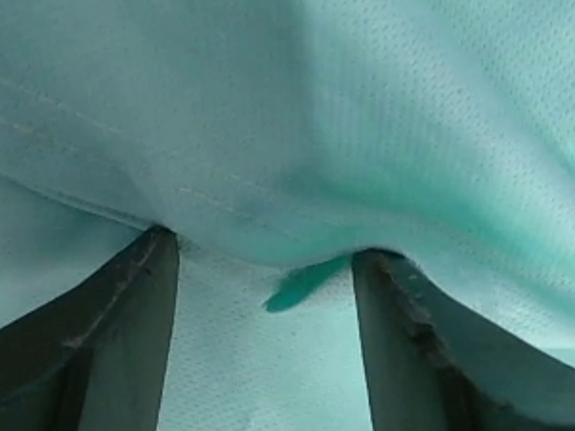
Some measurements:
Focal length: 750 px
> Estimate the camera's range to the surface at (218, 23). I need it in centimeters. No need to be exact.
14 cm
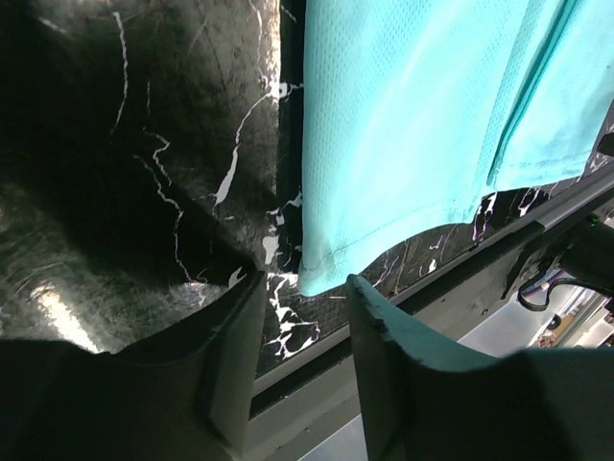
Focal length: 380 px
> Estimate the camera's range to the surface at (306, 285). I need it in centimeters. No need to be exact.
16 cm
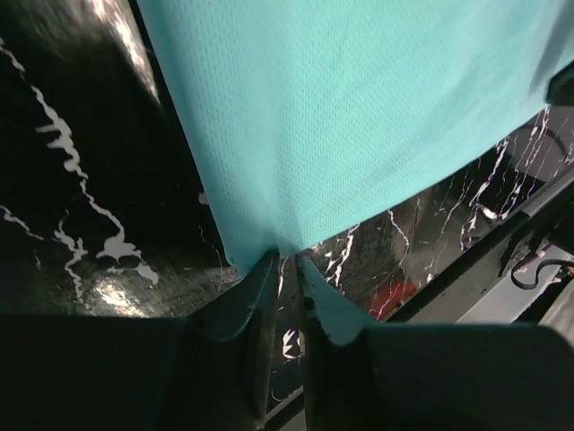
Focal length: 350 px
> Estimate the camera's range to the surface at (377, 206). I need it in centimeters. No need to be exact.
16 cm
